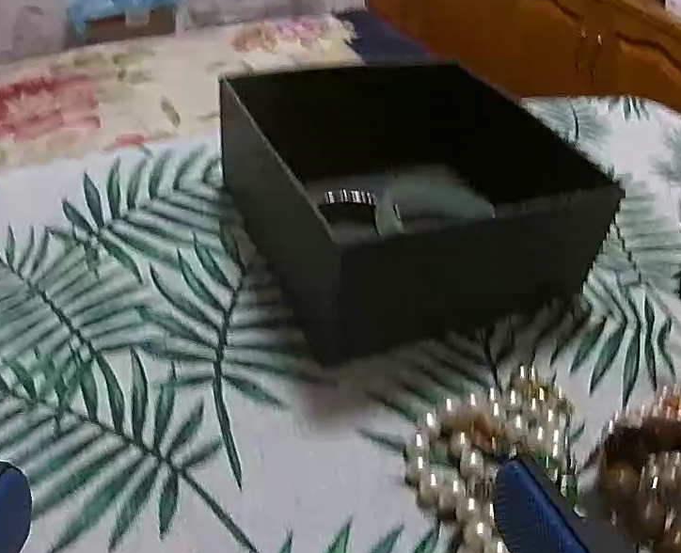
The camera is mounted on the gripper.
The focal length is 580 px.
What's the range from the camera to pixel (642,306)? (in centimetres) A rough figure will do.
24 centimetres
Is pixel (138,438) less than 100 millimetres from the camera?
no
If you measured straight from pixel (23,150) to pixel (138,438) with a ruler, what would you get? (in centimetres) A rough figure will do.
84 centimetres
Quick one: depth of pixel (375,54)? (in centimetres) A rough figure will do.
126 centimetres
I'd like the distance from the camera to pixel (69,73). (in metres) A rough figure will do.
1.07 metres
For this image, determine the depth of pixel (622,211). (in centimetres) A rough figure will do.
30 centimetres
